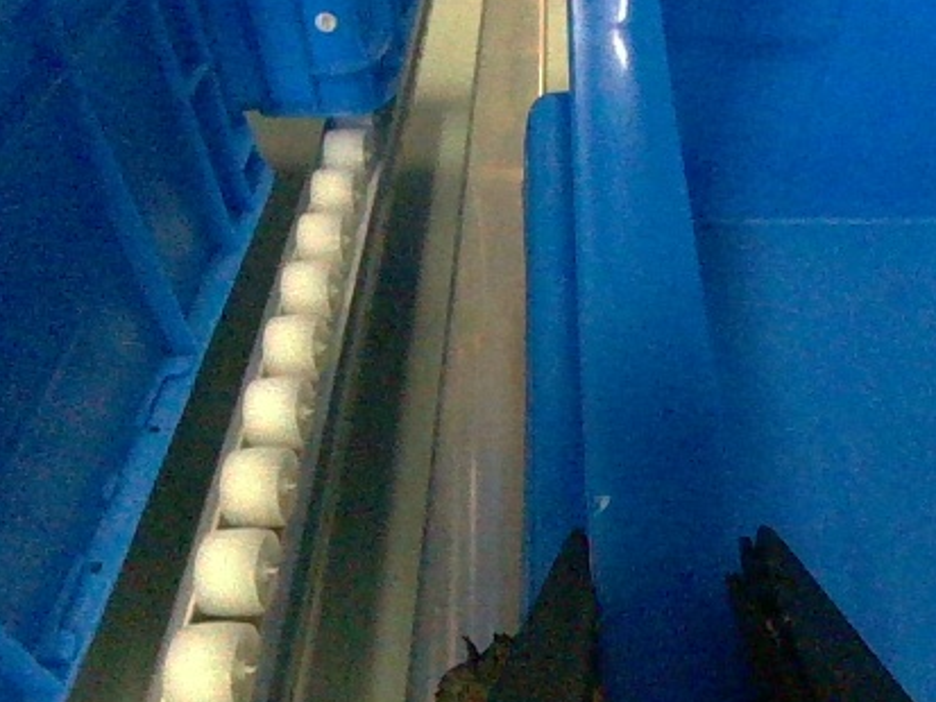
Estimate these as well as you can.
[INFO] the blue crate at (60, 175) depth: 0.27 meters
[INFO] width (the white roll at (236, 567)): 0.03 meters
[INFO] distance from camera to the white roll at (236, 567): 0.31 meters
